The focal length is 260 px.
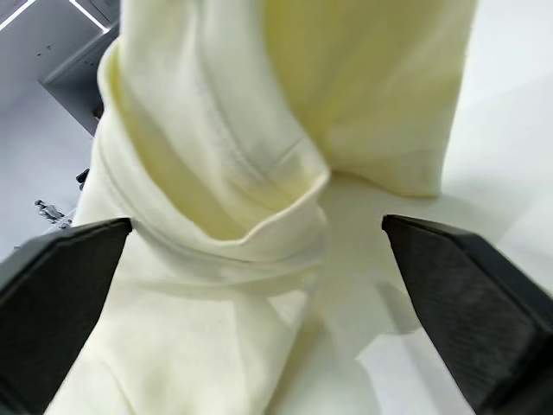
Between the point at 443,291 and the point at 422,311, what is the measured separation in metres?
0.01

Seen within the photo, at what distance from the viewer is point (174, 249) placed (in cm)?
9.8

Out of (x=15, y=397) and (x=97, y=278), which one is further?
(x=97, y=278)

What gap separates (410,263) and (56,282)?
9.5 cm

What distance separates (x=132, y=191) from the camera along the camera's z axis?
0.09 m

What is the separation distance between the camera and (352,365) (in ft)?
0.35

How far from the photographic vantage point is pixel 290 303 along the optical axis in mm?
97

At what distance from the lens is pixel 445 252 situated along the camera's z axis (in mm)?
65

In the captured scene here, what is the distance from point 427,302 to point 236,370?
72 millimetres

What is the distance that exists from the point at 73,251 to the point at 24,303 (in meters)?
0.02

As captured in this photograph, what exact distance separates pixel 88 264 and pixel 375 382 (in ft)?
0.35

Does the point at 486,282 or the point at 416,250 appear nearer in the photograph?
the point at 486,282

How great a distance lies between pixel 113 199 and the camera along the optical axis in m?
0.10

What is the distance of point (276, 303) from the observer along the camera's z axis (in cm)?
9.6

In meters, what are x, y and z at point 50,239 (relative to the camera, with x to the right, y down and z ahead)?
(-0.057, 0.005, 0.066)

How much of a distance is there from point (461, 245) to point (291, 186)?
4.3 centimetres

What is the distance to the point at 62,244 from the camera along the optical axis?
67 millimetres

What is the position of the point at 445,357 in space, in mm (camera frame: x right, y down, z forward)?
(42, 34, 65)

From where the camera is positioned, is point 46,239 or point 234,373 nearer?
point 46,239

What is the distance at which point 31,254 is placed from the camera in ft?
0.20

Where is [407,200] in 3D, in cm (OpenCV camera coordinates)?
(6.5, -0.9, 12.8)
